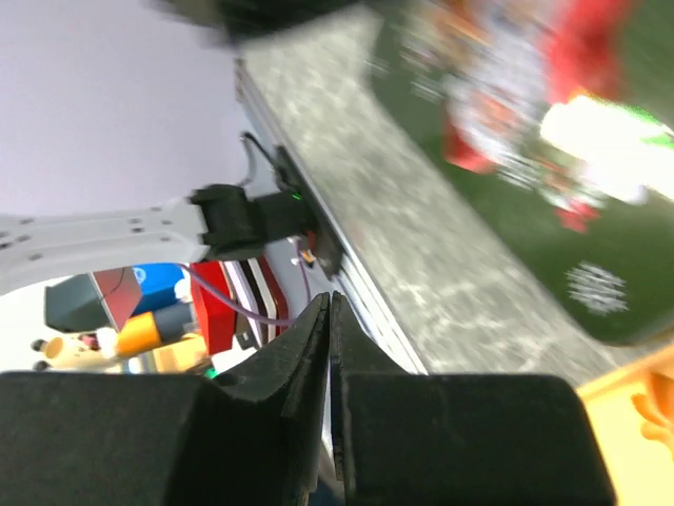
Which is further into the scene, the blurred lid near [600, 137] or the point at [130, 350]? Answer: the point at [130, 350]
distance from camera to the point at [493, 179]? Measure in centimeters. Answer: approximately 15.0 cm
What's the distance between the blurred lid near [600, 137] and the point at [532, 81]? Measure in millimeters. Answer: approximately 28 mm
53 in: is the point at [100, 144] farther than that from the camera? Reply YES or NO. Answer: NO
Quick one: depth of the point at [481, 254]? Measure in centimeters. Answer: approximately 26.9 cm
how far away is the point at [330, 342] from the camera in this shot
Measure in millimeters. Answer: approximately 99 mm
